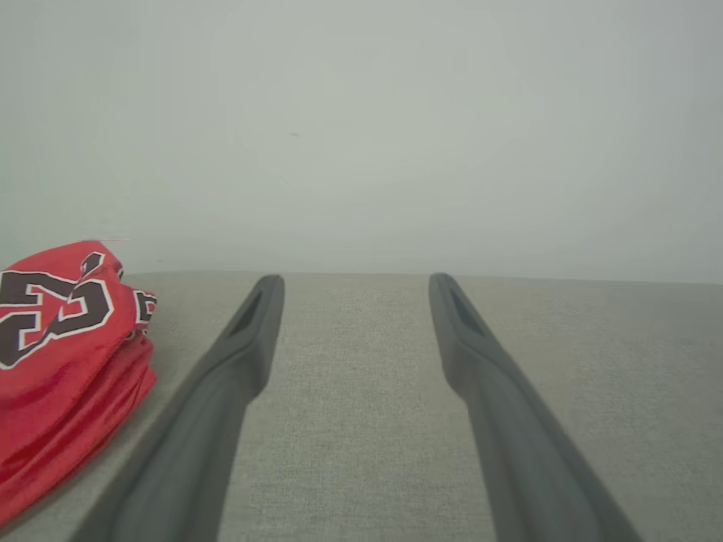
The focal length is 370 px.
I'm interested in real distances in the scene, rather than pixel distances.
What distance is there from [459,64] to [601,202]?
1.122ft

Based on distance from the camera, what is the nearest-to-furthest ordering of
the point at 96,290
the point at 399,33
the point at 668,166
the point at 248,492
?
1. the point at 248,492
2. the point at 96,290
3. the point at 399,33
4. the point at 668,166

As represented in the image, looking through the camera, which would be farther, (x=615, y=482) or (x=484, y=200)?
(x=484, y=200)

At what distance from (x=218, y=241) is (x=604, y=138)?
670 millimetres

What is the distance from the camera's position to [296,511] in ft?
0.709

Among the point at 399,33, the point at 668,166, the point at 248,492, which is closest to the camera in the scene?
the point at 248,492

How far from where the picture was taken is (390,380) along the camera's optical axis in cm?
30.6

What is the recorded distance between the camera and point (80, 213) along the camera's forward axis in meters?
0.624

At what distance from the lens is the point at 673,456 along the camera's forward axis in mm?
247

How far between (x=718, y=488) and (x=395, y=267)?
1.638 feet

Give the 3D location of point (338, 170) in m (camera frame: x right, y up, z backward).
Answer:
(-0.039, 0.164, -0.593)

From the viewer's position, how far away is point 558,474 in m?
0.053

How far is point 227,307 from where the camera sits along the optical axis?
406 millimetres

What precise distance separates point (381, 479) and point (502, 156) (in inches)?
20.47

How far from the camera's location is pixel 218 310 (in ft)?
1.312

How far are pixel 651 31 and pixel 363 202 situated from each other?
1.657 ft

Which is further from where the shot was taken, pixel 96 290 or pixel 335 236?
pixel 335 236

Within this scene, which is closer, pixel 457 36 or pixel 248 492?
pixel 248 492

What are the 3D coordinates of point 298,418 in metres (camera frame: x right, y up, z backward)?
(-0.046, -0.108, -0.272)

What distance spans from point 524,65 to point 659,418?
491 millimetres

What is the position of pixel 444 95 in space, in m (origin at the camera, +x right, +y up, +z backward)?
(0.125, 0.266, -0.545)

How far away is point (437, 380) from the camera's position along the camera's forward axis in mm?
307

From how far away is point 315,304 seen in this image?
1.356ft
